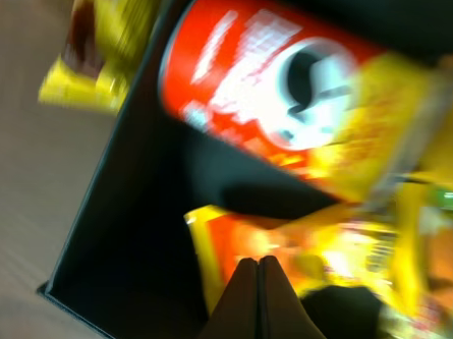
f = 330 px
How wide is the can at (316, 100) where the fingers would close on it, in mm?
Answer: 57 mm
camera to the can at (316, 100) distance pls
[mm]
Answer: 117 mm
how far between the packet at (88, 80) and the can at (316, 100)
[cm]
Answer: 13 cm
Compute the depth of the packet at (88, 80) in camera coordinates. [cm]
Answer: 18 cm
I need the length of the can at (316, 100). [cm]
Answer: 10 cm
